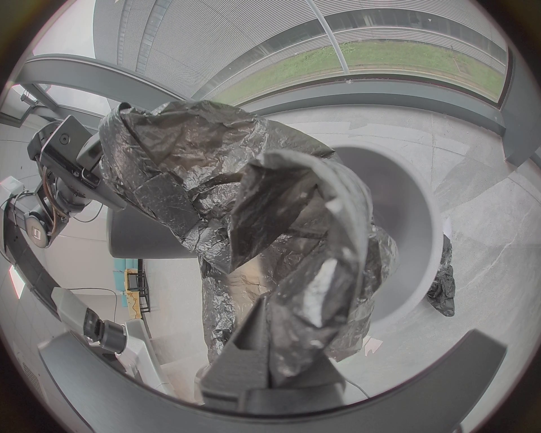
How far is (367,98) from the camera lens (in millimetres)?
306

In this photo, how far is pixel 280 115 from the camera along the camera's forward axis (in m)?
0.540

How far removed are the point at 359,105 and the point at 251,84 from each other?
0.448 m

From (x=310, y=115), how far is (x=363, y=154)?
0.429 m

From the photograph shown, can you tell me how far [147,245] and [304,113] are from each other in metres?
0.673

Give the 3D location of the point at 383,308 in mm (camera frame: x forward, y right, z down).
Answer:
(266, 274, 219)

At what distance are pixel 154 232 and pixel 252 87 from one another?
67.9cm

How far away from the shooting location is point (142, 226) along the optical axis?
286 millimetres

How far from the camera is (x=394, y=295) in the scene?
25.7 centimetres

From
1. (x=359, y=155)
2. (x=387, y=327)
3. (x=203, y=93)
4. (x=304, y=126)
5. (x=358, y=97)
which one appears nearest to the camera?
(x=359, y=155)

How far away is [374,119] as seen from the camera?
318mm

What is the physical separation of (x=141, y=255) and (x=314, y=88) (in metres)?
0.781

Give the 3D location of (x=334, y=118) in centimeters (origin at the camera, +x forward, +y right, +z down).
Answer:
(39.7, 20.9, -32.3)

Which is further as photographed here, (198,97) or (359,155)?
(198,97)

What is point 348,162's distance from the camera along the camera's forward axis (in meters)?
0.174

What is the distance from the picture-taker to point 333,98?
0.371 meters

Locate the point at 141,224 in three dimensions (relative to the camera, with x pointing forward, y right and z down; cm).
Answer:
(28.3, -31.2, 1.5)

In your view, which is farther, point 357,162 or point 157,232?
point 157,232

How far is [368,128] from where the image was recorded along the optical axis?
0.331 meters

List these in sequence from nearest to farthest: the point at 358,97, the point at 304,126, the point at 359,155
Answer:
the point at 359,155 < the point at 358,97 < the point at 304,126

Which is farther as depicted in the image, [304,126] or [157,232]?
[304,126]

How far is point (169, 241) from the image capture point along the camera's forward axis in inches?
14.20

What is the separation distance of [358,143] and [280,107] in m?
0.524
